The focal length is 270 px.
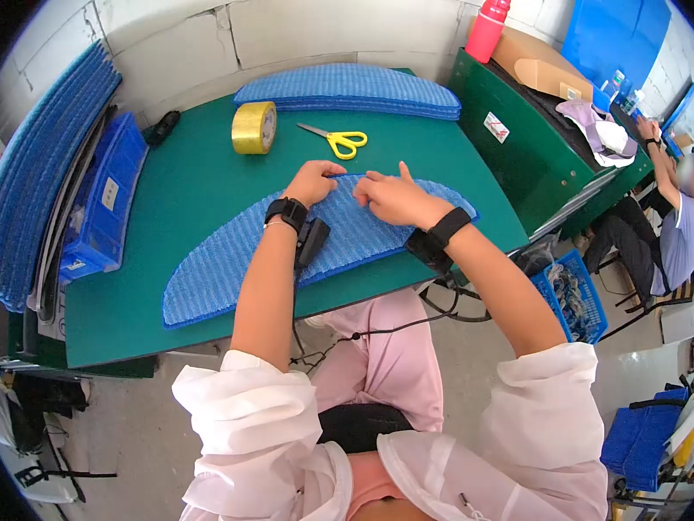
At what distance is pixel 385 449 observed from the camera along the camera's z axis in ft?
0.762

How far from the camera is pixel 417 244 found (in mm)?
339

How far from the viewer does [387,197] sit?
1.095 feet

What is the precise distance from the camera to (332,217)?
1.312 feet

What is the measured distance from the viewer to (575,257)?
1012 mm

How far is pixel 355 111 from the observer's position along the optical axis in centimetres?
51.2

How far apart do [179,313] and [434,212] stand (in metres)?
0.367

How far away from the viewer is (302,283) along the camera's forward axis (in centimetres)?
35.3

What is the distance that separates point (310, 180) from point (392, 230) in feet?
0.451

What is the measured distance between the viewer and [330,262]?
0.365 m

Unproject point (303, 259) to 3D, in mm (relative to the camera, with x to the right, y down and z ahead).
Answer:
(-56, -2, 348)

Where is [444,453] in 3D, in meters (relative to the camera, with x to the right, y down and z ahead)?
(0.099, 0.199, 0.209)

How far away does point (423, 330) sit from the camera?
463mm

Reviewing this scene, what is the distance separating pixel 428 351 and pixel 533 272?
37.14 inches

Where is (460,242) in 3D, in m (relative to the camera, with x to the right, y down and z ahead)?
(0.129, -0.021, 0.284)
